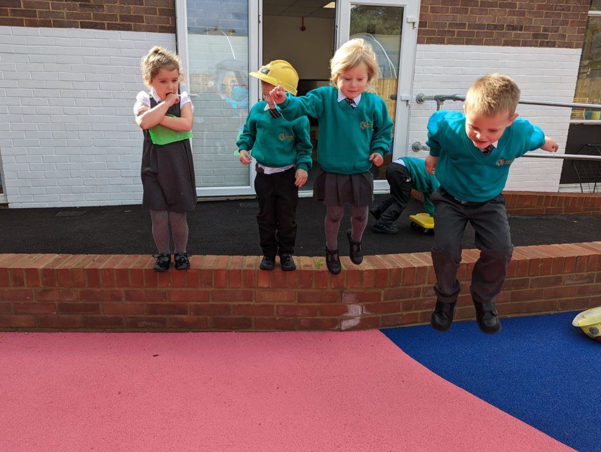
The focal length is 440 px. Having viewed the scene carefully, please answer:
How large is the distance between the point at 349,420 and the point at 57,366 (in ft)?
5.31

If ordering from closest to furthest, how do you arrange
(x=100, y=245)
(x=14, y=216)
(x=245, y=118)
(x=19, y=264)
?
(x=19, y=264) < (x=100, y=245) < (x=14, y=216) < (x=245, y=118)

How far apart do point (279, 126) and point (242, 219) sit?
1.97m

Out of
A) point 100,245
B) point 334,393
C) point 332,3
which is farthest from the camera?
point 332,3

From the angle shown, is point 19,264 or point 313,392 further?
point 19,264

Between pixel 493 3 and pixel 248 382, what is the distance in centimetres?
530

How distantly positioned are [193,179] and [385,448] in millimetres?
1737

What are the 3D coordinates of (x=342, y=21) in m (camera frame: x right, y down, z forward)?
(0.49, -2.36, 5.09)

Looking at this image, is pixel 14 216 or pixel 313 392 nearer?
pixel 313 392

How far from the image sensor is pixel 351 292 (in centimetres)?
287

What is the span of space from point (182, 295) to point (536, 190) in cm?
527

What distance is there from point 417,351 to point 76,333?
7.02 ft

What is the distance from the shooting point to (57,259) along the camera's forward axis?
9.31 feet

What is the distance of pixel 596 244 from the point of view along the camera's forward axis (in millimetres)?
3433

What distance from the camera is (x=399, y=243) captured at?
3.64m

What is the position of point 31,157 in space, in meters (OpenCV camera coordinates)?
(-2.88, -0.73, 4.69)

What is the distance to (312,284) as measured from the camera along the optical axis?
2.83 meters

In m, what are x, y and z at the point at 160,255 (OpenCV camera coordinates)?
(-0.86, 0.18, 2.71)

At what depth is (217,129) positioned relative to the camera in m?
5.17

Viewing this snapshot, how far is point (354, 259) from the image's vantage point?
282 cm

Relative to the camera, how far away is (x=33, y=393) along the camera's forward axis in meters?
2.22

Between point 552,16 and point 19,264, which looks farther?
point 552,16

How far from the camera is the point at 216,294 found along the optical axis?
9.17 ft
